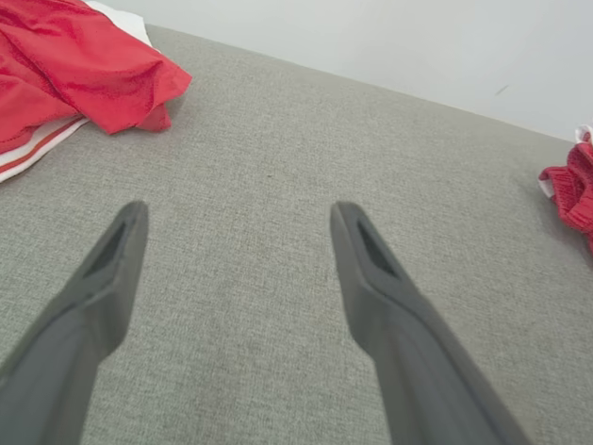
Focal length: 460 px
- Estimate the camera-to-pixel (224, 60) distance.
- About 16.4 in.
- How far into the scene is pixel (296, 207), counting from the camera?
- About 10.8 in.
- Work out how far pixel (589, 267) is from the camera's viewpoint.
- About 12.3 in.
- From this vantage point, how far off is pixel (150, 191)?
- About 9.9 in.
